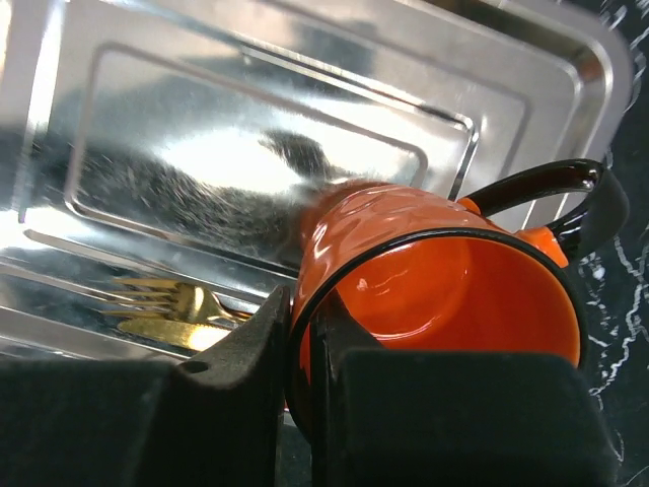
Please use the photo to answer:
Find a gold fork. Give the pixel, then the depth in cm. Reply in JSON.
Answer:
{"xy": [188, 302], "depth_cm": 22.5}

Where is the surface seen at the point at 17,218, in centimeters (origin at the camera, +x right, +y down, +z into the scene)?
(-16.3, -1.5, 20.9)

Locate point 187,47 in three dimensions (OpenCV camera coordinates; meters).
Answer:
(-0.068, -0.099, 0.196)

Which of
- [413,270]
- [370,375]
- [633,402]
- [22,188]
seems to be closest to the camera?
[370,375]

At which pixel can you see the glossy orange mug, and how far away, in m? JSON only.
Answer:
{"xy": [436, 284], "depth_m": 0.185}

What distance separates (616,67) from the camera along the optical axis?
20.3 centimetres

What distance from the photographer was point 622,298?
24.2cm

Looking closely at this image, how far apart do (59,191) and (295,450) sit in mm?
204

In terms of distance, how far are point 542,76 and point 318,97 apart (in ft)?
0.39

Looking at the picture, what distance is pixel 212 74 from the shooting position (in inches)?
7.85

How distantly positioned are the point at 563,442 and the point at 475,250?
0.15 m

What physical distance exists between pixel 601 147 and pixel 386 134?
117 millimetres

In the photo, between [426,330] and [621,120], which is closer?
[426,330]

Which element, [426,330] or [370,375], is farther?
[426,330]

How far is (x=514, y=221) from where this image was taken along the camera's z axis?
0.23 meters

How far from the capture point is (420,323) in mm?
190

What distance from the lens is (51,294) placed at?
0.22 m

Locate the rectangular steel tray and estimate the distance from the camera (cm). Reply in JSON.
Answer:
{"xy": [255, 152], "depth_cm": 20.9}

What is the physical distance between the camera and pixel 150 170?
0.21 m

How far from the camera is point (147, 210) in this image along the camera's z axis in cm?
21.3
